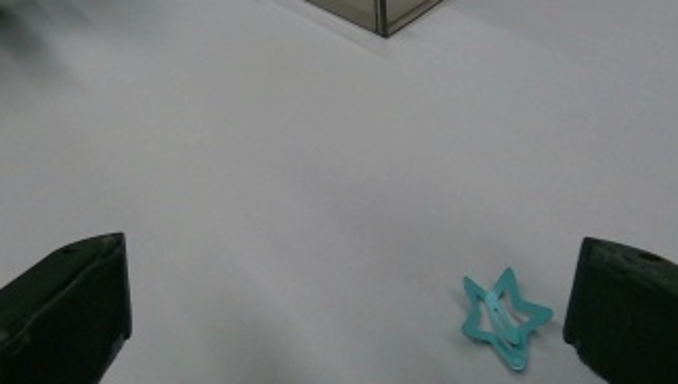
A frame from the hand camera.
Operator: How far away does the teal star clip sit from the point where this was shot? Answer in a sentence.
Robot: In camera coordinates, the teal star clip has a depth of 5.4 inches.
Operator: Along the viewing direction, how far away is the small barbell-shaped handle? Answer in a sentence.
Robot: This image doesn't seem to have a small barbell-shaped handle in it.
